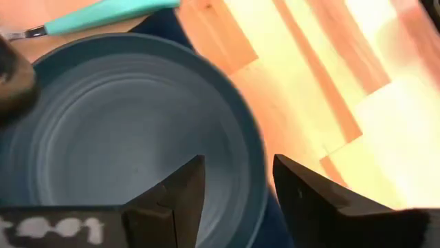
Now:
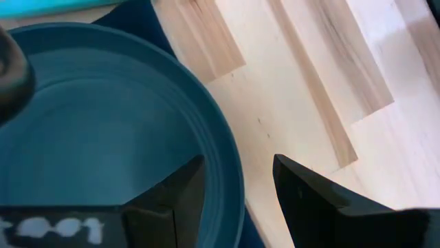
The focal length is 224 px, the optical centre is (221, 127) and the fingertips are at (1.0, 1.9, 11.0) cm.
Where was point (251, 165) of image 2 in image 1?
[273, 144]
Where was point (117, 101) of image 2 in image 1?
[152, 96]
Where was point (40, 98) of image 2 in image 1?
[88, 98]
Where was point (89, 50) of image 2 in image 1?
[128, 55]
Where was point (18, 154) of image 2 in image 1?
[71, 148]
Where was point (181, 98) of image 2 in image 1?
[206, 90]
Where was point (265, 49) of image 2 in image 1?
[274, 44]
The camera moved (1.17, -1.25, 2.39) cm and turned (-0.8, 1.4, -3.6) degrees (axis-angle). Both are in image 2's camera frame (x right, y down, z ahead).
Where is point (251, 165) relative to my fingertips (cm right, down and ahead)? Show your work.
Same point in image 1: (273, 144)
Lens distortion: small
With the camera's turn undone = (273, 144) rotated by (0.8, -1.4, 3.6) degrees = (266, 144)
Shift in y = 144 - 165 = -21 px
Pixels from centre = 144 - 127 = 17 px
Depth = (focal length · move down - pixels from centre · move ahead) / shift = (224 · (-1.25) - 17 · 2.39) / (-21) = (-280 - 40.63) / (-21) = -320.63 / (-21) = 15.3 cm
Right of the camera = (x - centre x) · depth / focal length = (251 - 221) · 15.3 / 224 = 2.0 cm
Down from the camera = (y - centre y) · depth / focal length = (165 - 127) · 15.3 / 224 = 2.6 cm
Offset = (right, down, depth) - fingertips = (2.0, 2.6, 15.3) - (1.0, 1.9, 11.0) = (1.0, 0.7, 4.3) cm
If I closed now, would that point be between the fingertips? no
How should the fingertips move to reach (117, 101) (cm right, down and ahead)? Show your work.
Same point in image 1: (152, 96)
Lens distortion: small
With the camera's turn undone = (152, 96) rotated by (0.8, -1.4, 3.6) degrees = (148, 88)
Shift in x = 148 - 117 = 31 px
Pixels from centre = 148 - 221 = -73 px
Depth = (focal length · move right - pixels from centre · move ahead) / shift = (224 · 1.17 - (-73) · 2.39) / 31 = (262.08 - (-174.47)) / 31 = 436.55 / 31 = 14.1 cm
Right of the camera = (x - centre x) · depth / focal length = (117 - 221) · 14.1 / 224 = -6.5 cm
Down from the camera = (y - centre y) · depth / focal length = (101 - 127) · 14.1 / 224 = -1.6 cm
Offset = (right, down, depth) - fingertips = (-6.5, -1.6, 14.1) - (1.0, 1.9, 11.0) = (-7.5, -3.5, 3.1) cm
If I closed now, would that point be between the fingertips? no
